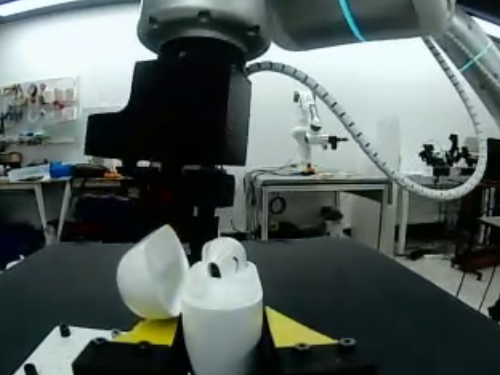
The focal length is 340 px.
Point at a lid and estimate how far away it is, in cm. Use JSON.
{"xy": [154, 270], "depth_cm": 10.9}
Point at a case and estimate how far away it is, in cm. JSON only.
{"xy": [221, 324], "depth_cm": 9.7}
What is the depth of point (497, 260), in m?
2.22
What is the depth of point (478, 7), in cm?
277.6
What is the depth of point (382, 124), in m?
2.87
